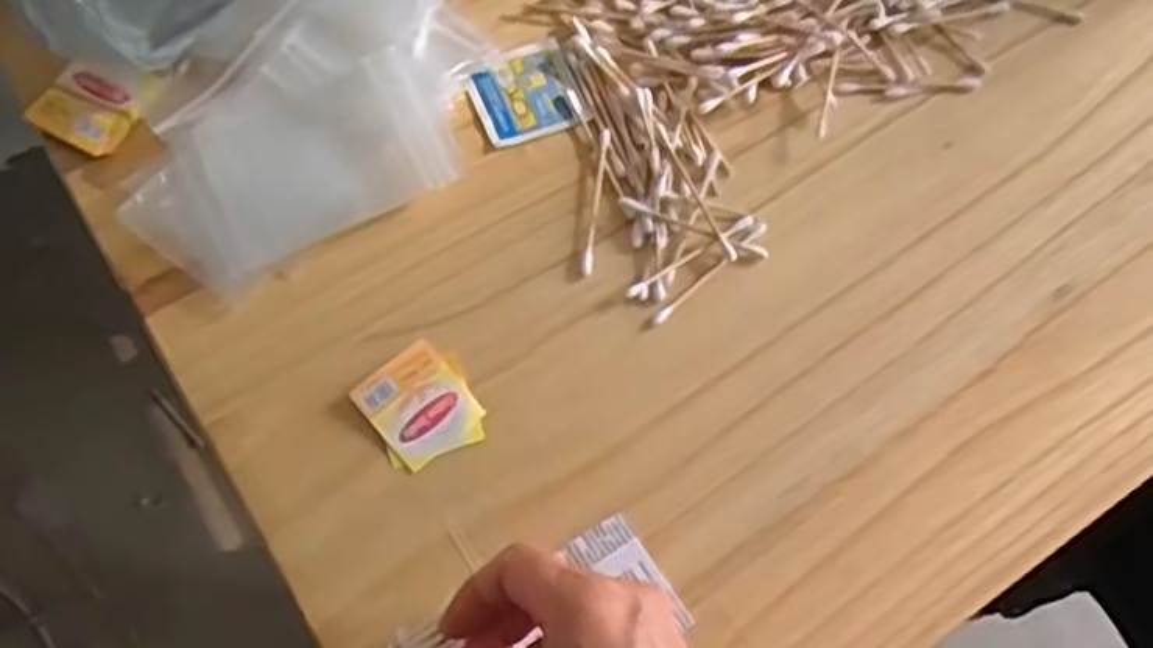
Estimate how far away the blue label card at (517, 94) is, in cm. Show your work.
Endpoints: (476, 114), (571, 75)
Physical size ≈ 4.9 cm
Apparent size = √((571 − 476)² + (114 − 75)²) = 103 px
Focal length ≈ 1030 px
Distance = focal length × physical size / apparent size = 1030 × 4.9 / 103 = 49.0 cm
